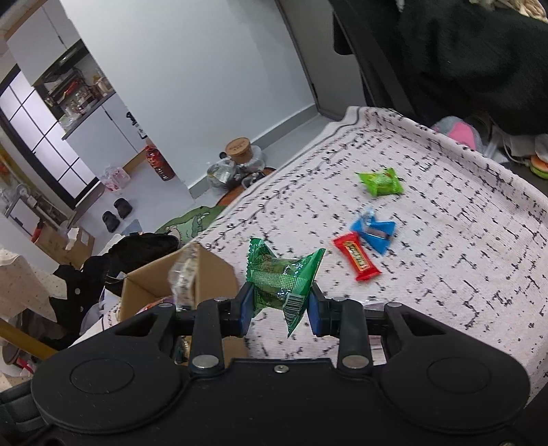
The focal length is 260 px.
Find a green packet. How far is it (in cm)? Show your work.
Position in the image: (383, 183)
Endpoints: (378, 172), (382, 195)
Apparent span = √((382 − 378)² + (195 − 172)²) = 23 px
Actual span ≈ 3.2 cm
Distance from the camera = focal length × actual span ÷ apparent span = 260 × 3.2 ÷ 23 = 36.2 cm
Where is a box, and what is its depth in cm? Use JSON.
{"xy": [145, 285], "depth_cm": 35.1}
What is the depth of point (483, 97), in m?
0.254
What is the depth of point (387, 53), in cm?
30.8
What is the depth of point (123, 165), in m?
2.071
